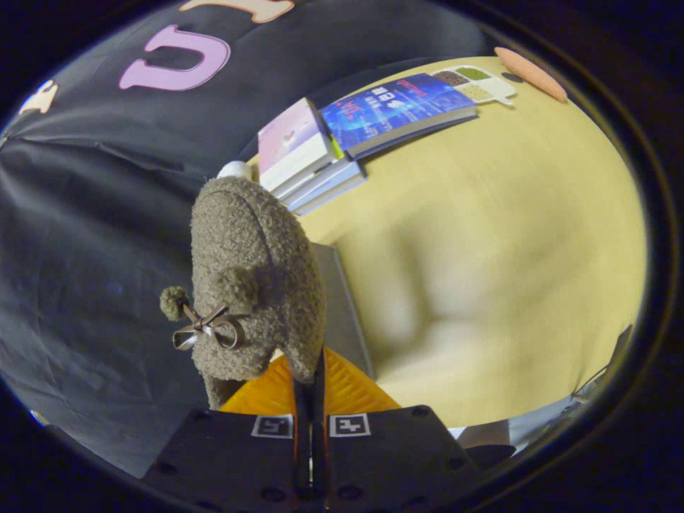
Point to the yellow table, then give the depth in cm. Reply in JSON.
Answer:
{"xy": [491, 249], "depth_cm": 26.9}

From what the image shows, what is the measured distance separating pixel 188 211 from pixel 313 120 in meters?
0.649

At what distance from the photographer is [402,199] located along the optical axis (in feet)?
1.154

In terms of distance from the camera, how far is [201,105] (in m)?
0.485

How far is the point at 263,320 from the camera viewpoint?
0.098m

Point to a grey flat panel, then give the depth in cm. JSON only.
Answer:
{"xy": [341, 306], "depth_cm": 33.5}

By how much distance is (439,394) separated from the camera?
260 millimetres

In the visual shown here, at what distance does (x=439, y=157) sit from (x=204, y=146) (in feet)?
2.547

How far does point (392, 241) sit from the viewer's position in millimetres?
353

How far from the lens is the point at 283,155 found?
0.390 m

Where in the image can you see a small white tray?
(477, 84)

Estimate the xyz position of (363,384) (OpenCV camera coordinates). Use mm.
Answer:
(12, 68, 94)

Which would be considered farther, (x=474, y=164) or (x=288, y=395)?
(x=474, y=164)

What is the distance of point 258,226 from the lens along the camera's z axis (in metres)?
0.104

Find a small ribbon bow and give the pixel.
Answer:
[208,328]

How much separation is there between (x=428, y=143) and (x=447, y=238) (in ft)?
0.621

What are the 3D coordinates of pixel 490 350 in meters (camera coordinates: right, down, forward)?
(0.203, 0.137, 0.240)

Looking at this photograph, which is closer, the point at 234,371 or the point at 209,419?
the point at 209,419

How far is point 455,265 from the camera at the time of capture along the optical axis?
29.4 centimetres

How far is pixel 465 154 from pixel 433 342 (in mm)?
323

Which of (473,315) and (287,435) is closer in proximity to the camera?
(287,435)
